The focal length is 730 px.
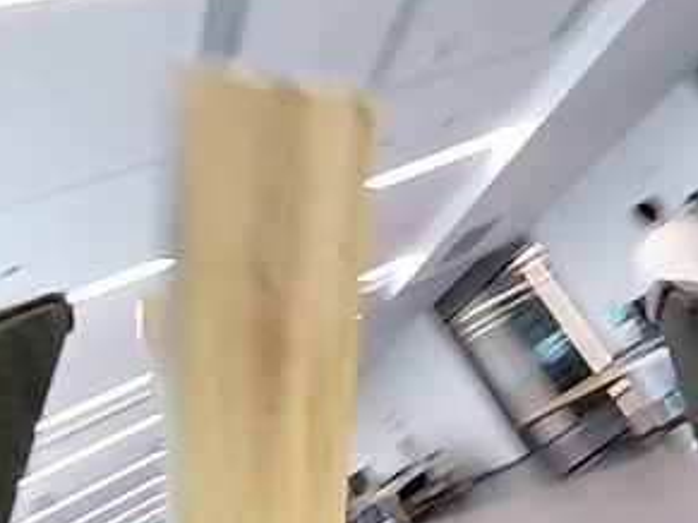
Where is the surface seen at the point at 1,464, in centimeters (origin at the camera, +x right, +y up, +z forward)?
(-3.4, -2.0, 7.5)

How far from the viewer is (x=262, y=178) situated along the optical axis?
3.44 inches

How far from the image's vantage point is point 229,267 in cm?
8.7

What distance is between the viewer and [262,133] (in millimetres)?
89

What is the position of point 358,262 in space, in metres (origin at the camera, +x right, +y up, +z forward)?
(0.001, 0.000, 0.097)

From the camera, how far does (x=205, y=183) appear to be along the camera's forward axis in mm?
86

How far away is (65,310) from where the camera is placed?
89 mm

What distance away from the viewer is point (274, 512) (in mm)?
92

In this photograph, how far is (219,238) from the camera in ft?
0.283

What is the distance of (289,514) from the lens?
0.304 feet

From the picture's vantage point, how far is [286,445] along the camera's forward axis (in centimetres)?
9.3
